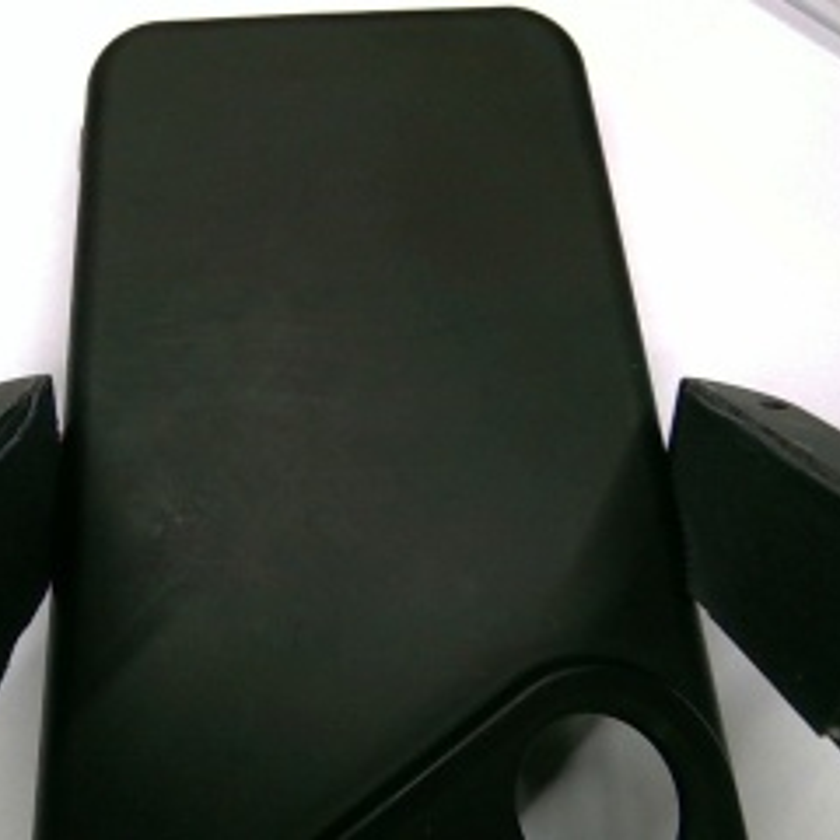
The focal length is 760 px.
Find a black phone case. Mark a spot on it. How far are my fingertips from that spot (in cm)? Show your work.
Where the fingertips would meet: pixel (382, 434), depth ≈ 11.2 cm
Black phone case: pixel (372, 572), depth ≈ 8.4 cm
Forward = object depth - fingertip depth = 8.4 - 11.2 = -2.8 cm
Right of the fingertips ≈ -0.4 cm
Down from the fingertips ≈ 1.5 cm
Distance = sqrt(forward^2 + right^2 + down^2) = sqrt((-2.8)^2 + (-0.4)^2 + 1.5^2) = 3.2 cm
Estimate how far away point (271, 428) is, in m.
0.089
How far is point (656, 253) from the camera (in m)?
0.127
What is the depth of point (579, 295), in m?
0.095
